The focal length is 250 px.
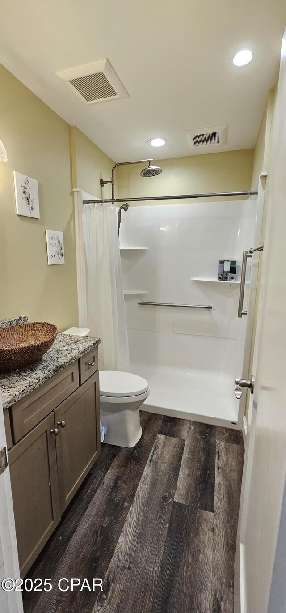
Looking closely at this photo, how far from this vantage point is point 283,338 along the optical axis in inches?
20.0

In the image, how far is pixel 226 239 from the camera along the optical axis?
8.59 feet

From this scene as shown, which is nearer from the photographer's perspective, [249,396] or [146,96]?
[146,96]

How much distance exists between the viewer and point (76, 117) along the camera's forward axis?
72.9 inches

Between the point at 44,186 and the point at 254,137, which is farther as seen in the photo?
the point at 254,137

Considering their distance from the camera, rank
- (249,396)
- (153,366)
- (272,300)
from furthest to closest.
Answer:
(153,366) > (249,396) > (272,300)

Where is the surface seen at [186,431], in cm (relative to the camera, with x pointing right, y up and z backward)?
(36, -103, -211)

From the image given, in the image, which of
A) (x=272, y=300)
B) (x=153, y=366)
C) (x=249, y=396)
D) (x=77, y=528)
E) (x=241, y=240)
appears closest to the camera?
(x=272, y=300)

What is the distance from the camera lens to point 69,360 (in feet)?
4.21

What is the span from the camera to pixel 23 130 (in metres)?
1.51

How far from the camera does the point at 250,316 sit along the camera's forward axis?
1922mm

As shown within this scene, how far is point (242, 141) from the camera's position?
7.32 feet

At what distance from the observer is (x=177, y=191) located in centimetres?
270

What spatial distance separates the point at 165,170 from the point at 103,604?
3154mm

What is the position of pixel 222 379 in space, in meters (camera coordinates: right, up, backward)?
(0.86, -0.79, -2.75)

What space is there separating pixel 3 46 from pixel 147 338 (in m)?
2.55

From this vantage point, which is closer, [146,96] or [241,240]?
[146,96]

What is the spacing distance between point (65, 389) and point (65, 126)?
1.88 metres

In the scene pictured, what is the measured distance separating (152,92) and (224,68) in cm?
43

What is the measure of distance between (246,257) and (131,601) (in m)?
1.94

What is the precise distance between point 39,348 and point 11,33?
1475 mm

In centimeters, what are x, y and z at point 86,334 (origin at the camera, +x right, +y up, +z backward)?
(-45, -22, -201)

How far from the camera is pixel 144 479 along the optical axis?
1631mm
